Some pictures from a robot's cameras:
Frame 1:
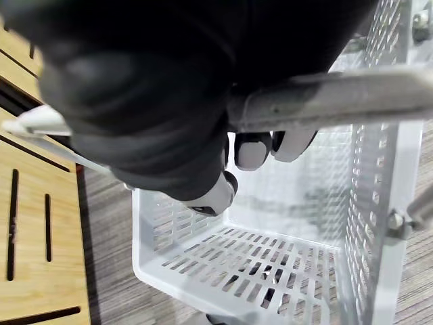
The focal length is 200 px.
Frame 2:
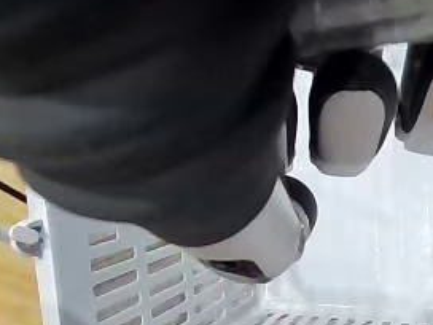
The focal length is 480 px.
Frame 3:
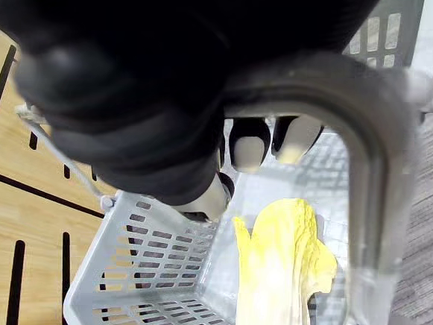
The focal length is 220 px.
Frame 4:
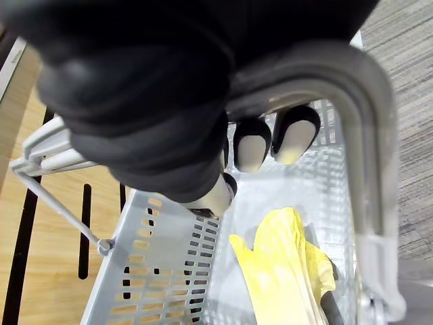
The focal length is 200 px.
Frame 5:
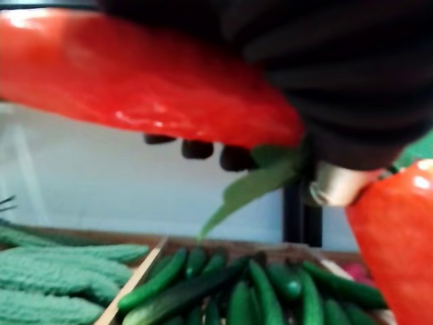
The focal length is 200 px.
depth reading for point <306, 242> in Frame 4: 11in.
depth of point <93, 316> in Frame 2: 12in.
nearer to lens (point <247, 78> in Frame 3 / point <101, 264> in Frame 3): Point <247, 78> in Frame 3.
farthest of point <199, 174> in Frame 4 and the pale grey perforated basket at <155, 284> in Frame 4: The pale grey perforated basket at <155, 284> in Frame 4.
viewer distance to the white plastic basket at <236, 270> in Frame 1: 11in.
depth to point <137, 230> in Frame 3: 12in.
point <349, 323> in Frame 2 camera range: 15in.
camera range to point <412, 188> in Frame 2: 14in.
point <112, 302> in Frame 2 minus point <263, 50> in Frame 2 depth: 10in.
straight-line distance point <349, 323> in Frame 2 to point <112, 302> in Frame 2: 7in.
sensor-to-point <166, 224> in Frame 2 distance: 3in.
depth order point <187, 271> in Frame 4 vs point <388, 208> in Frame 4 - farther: Point <187, 271> in Frame 4.
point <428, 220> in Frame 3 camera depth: 19in.
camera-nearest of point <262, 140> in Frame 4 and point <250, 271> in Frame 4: Point <262, 140> in Frame 4.
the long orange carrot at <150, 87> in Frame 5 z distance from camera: 3in.
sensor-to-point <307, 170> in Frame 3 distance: 14in.
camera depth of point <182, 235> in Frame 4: 13in.
